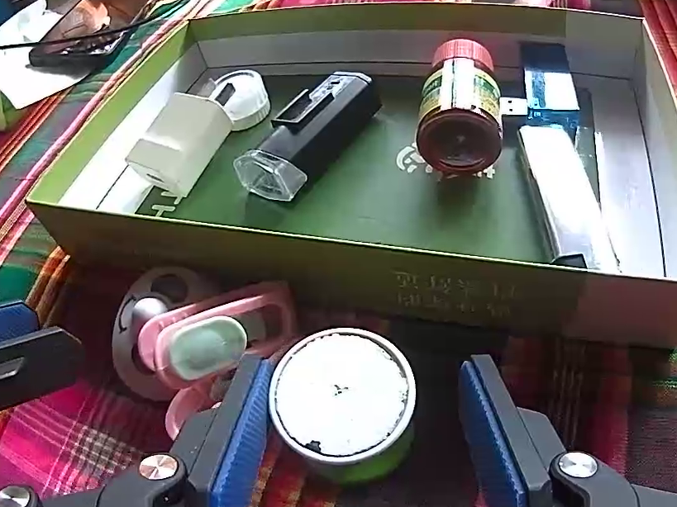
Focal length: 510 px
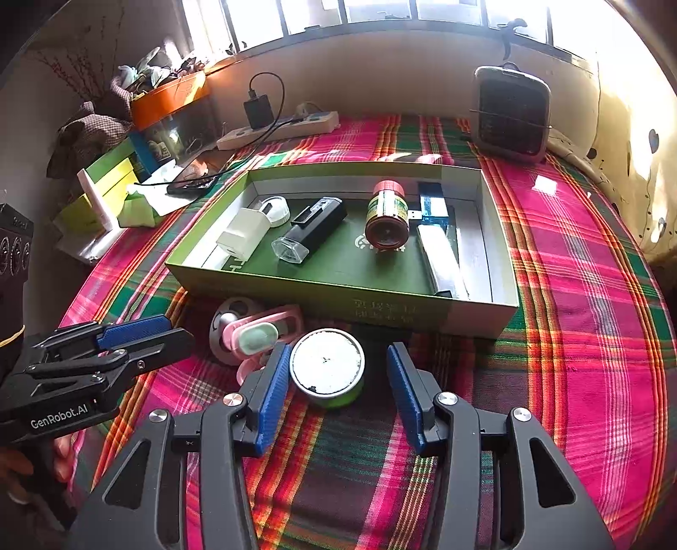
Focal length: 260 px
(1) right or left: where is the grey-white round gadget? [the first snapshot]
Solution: Left
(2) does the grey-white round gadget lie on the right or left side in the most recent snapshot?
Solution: Left
